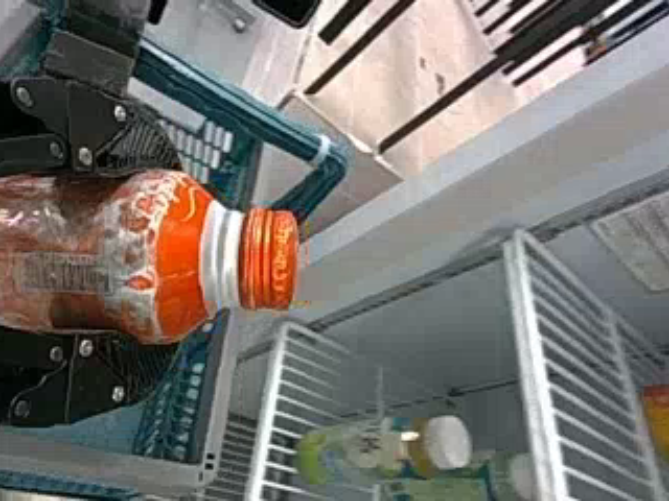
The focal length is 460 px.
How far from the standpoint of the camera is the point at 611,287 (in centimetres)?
42.9

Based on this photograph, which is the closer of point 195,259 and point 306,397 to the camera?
point 195,259

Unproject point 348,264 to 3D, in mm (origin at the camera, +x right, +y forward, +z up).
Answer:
(13, 454, -13)

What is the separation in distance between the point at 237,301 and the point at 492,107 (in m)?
2.375

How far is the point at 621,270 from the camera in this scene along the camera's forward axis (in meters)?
0.406

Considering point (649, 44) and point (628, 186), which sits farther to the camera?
point (628, 186)

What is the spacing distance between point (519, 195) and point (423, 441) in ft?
0.702

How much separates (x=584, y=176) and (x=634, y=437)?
217 mm

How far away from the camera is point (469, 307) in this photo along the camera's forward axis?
0.493m

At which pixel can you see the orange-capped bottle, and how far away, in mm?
(172, 251), 133 mm

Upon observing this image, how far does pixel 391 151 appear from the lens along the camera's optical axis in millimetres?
1432

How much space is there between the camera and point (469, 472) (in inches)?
18.13

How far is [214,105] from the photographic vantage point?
11.47 inches

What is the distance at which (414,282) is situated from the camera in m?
0.464

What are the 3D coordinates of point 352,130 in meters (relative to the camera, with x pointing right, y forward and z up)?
(0.050, 1.333, 0.353)

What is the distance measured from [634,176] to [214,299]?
312 millimetres

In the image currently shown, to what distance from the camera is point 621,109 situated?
28.5 centimetres

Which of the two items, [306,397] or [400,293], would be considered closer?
[400,293]
